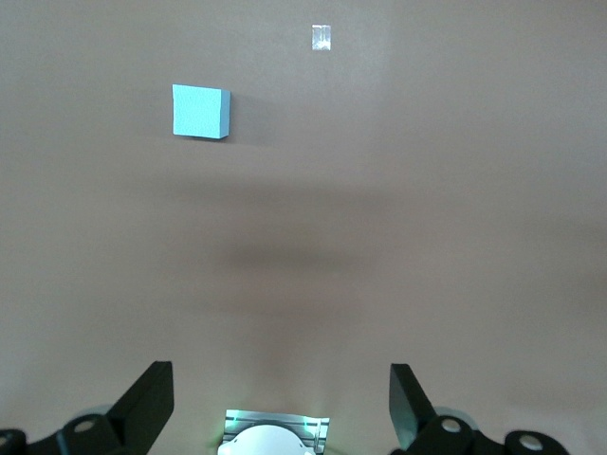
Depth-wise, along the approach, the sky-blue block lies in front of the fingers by three hundred eleven millimetres.
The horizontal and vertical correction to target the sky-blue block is one hundred twenty-one millimetres left and one hundred ninety millimetres up.
